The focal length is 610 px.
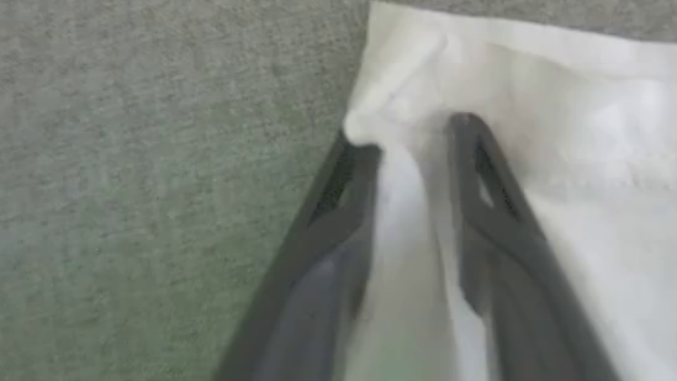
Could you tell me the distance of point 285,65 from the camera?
100 millimetres

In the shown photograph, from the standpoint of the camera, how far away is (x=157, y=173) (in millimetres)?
102

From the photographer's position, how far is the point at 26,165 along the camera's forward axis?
106 millimetres

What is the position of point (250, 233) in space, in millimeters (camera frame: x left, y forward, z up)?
(14, 100, -6)

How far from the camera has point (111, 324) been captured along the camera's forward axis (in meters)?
0.10

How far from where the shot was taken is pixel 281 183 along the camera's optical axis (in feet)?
0.33

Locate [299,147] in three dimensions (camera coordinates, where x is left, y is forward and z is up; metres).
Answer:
(0.006, 0.099, 0.007)

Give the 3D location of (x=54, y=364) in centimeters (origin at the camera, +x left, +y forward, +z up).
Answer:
(4.6, 10.7, -2.8)

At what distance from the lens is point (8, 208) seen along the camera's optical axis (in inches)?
4.20

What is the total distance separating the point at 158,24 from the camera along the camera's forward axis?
0.10 m

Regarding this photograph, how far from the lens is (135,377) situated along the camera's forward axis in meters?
0.10

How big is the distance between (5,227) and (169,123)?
0.03 metres

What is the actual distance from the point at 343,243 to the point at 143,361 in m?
0.04

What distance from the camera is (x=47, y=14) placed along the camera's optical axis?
0.344 feet
